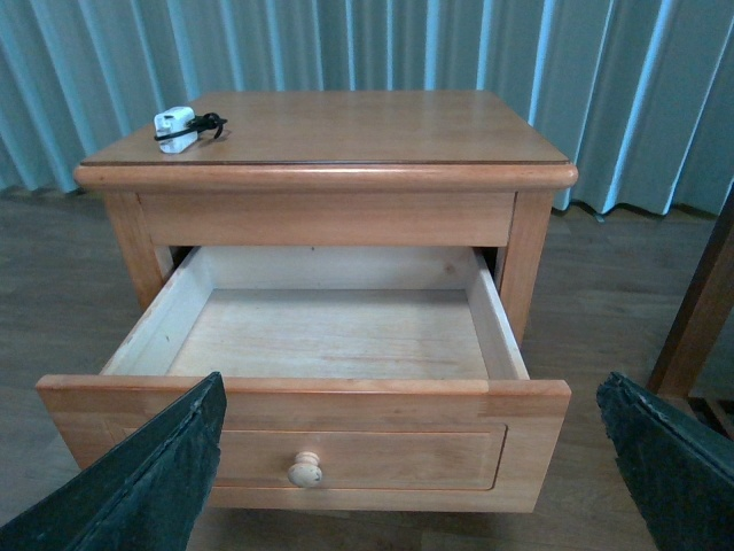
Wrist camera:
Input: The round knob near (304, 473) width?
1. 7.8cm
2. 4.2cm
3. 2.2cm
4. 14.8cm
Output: 3. 2.2cm
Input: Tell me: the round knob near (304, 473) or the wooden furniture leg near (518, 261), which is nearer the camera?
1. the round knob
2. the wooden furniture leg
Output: 1. the round knob
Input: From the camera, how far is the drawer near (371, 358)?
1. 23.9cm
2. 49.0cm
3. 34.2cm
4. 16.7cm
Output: 2. 49.0cm
